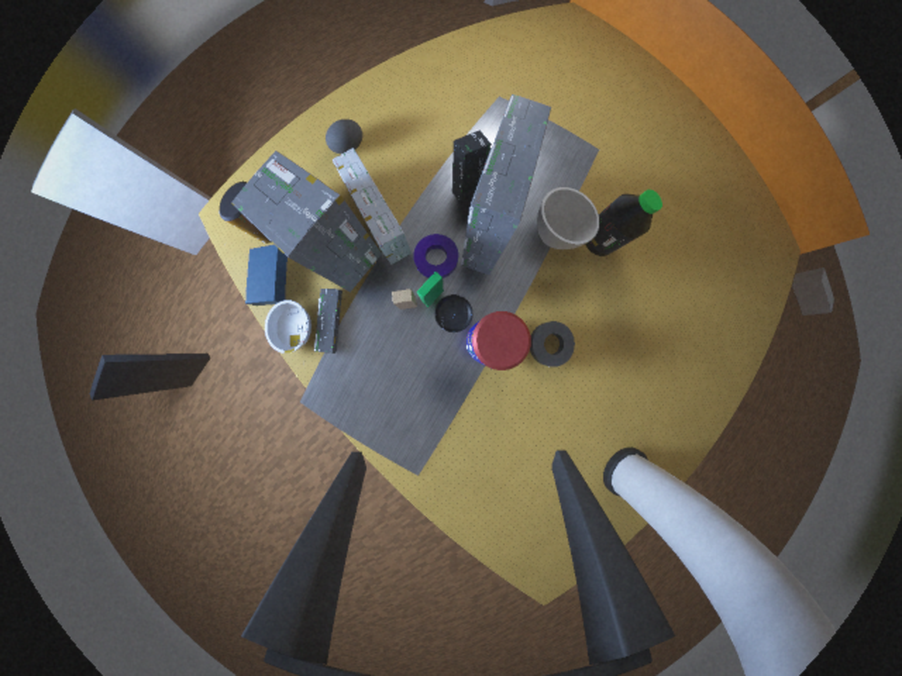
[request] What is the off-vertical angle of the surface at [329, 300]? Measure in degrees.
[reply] 89°.
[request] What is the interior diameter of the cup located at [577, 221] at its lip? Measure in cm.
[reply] 8.3cm.
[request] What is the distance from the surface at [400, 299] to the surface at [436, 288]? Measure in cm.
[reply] 4.8cm.
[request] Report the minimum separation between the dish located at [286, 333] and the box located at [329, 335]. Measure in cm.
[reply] 1.0cm.
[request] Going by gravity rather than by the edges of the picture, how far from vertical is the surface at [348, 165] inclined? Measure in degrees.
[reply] 90°.
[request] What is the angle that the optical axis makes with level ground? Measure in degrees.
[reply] 88°.
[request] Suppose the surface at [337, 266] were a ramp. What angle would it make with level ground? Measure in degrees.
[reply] 90°.
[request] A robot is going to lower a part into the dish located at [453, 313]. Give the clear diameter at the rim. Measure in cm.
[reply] 5.4cm.
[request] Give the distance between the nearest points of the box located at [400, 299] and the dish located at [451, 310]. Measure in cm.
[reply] 2.7cm.
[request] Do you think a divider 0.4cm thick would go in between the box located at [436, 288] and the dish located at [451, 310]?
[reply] Yes.
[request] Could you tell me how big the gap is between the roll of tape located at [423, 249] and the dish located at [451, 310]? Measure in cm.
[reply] 2.9cm.
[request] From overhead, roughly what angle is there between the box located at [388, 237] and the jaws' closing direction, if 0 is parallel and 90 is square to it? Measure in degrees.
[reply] 61°.
